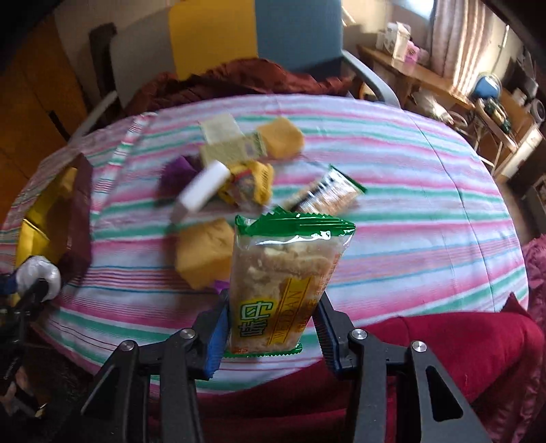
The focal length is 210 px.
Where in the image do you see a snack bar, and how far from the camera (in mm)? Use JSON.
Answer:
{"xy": [328, 194], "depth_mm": 256}

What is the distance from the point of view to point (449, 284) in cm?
21.1

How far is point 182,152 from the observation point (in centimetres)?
32.1

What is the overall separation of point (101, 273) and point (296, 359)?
0.923ft

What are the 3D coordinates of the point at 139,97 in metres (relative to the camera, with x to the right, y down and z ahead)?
(-0.418, -0.446, 0.448)

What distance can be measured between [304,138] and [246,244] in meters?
0.314

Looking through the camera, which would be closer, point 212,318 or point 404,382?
point 404,382

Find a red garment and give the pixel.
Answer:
(461, 354)

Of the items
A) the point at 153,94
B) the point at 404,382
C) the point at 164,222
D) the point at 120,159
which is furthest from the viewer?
the point at 153,94

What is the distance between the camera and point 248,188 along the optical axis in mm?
243

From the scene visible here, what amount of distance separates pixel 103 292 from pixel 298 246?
0.942ft

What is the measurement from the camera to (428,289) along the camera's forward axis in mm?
211

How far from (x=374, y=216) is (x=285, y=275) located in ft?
0.745

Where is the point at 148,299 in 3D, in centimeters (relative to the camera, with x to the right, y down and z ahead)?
(-14.8, 7.3, 21.4)

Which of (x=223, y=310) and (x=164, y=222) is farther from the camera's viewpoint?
(x=164, y=222)

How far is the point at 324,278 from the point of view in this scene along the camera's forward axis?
8.9 centimetres

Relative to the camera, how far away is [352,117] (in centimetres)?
36.7

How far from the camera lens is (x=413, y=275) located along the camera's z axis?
22.1 cm

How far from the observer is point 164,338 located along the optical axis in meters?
0.195
